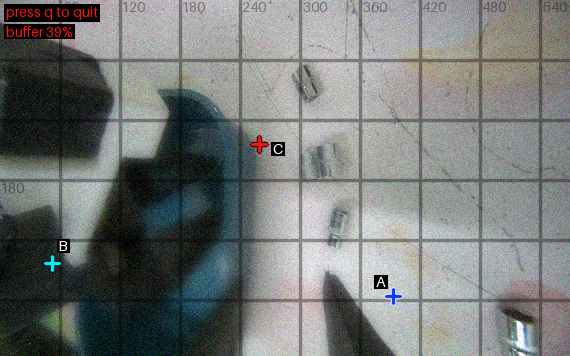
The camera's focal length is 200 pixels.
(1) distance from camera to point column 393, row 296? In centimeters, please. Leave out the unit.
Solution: 17
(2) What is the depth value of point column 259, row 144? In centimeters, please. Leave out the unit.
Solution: 20
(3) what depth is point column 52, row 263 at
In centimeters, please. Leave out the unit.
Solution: 10
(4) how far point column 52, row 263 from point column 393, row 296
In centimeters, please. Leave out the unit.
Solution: 23
